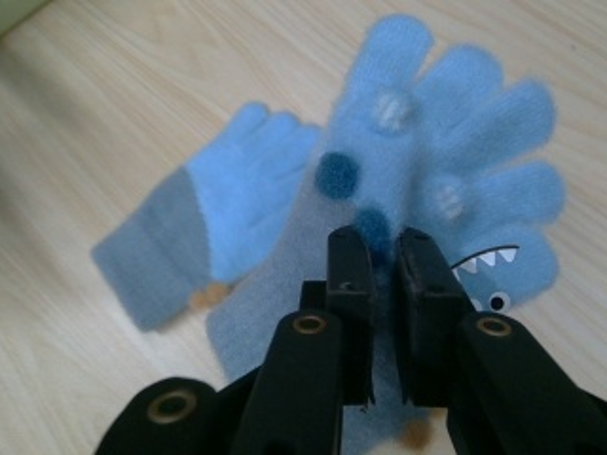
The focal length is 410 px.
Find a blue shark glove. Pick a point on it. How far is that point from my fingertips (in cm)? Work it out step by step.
Where the fingertips would meet: pixel (367, 251), depth ≈ 11.2 cm
Blue shark glove: pixel (200, 232), depth ≈ 21.3 cm
Forward = object depth − fingertip depth = 21.3 − 11.2 = 10.1 cm
Right of the fingertips ≈ -7.8 cm
Down from the fingertips ≈ -0.4 cm
Distance = √(forward² + right² + down²) = √(10.1² + (-7.8)² + (-0.4)²) = 12.8 cm
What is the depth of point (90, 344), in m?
0.212
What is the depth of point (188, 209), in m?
0.215
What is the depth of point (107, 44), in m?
0.266
